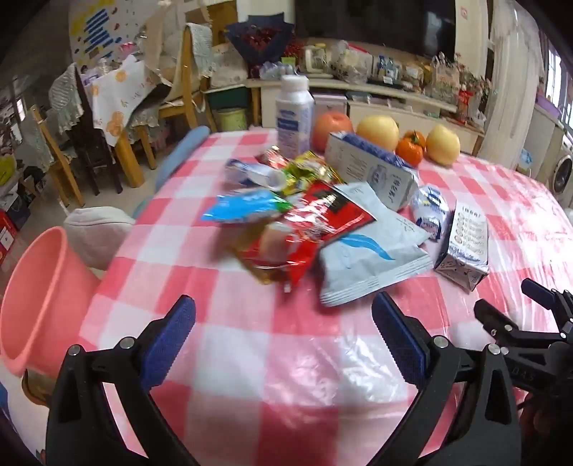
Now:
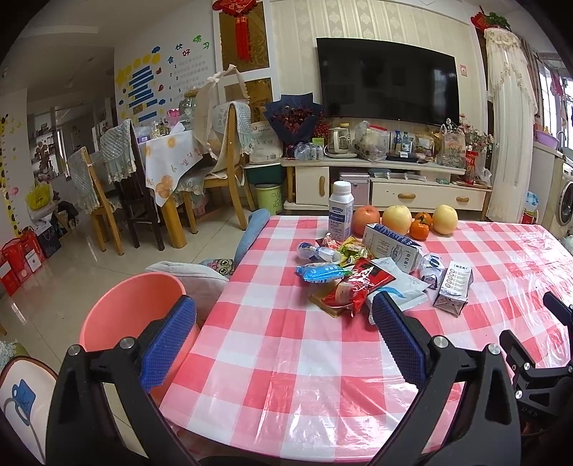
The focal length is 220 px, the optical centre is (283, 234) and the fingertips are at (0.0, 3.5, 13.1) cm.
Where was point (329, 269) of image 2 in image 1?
[252, 198]
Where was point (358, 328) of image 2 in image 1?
[304, 308]
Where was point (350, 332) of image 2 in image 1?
[289, 314]
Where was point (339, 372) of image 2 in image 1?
[259, 395]
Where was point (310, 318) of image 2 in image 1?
[224, 285]
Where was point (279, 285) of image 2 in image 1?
[190, 227]
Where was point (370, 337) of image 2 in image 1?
[324, 328]
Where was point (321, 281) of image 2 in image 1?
[236, 219]
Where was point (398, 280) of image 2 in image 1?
[380, 223]
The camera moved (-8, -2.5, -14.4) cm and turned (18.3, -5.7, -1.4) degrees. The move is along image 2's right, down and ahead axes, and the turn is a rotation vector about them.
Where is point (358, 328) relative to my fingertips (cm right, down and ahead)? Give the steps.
In image 1: (304, 308)
Lens distortion: too large to triangulate
Estimated depth ≈ 28.8 cm
Right of the camera ≈ 11.1 cm
Down from the camera ≈ 13.9 cm
Offset = (right, down, depth) - fingertips = (11.1, 13.9, 28.8) - (0.0, 3.5, 13.1) = (11.1, 10.4, 15.7) cm
Would the fingertips close on that exact spot? no
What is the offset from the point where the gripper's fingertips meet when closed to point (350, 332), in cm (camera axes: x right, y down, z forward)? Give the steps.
In image 1: (289, 314)
Lens distortion: too large to triangulate
Estimated depth ≈ 28.4 cm
Right of the camera ≈ 9.8 cm
Down from the camera ≈ 14.2 cm
Offset = (right, down, depth) - fingertips = (9.8, 14.2, 28.4) - (0.0, 3.5, 13.1) = (9.8, 10.7, 15.3) cm
Would the fingertips close on that exact spot? no
